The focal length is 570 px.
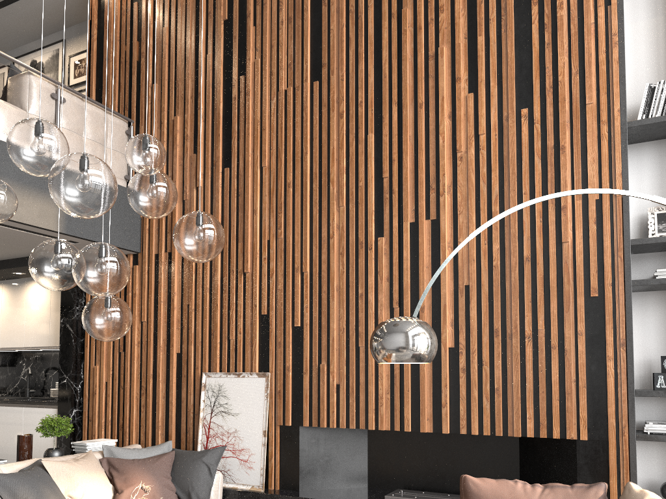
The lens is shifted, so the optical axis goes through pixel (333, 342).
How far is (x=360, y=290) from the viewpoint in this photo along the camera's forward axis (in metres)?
4.55

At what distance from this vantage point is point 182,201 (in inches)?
215

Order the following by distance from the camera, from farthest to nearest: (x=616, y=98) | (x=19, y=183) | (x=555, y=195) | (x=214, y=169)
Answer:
(x=214, y=169) > (x=19, y=183) > (x=616, y=98) > (x=555, y=195)

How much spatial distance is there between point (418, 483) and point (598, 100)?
3.15 m

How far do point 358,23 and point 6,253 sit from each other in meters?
4.00

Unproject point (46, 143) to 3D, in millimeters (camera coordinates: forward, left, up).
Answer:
(2165, 1090, 757)

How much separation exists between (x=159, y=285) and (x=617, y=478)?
4.22 metres

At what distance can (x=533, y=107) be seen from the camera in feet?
13.3

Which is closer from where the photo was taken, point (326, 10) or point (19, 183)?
point (19, 183)

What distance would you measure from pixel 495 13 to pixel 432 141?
3.24 ft

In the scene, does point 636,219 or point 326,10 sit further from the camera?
point 326,10

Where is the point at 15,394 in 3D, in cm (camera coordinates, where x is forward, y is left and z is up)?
(718, 401, -66)

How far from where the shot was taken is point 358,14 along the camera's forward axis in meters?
4.72

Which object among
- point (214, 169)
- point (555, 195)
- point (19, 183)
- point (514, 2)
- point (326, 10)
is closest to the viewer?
point (555, 195)

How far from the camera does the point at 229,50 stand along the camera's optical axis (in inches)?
209

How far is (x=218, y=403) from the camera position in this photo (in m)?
5.08

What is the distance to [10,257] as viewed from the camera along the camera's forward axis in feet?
19.4

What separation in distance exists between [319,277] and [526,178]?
1.76 metres

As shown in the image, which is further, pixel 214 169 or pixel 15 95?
pixel 214 169

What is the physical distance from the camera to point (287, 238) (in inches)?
192

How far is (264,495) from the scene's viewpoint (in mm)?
4683

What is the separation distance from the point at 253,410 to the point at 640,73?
3971 millimetres

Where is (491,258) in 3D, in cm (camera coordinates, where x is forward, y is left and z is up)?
(413, -115, 60)
